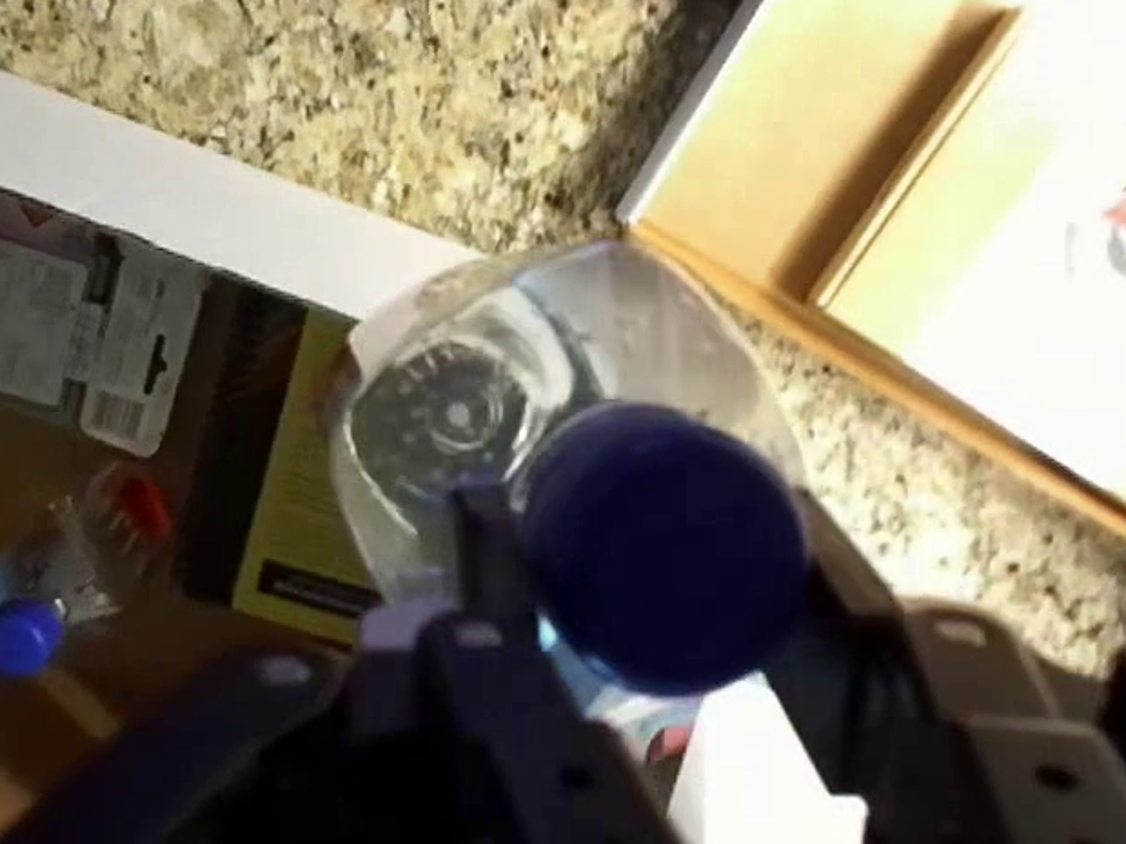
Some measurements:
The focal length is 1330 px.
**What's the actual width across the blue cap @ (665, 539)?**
30mm

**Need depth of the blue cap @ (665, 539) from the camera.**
146mm

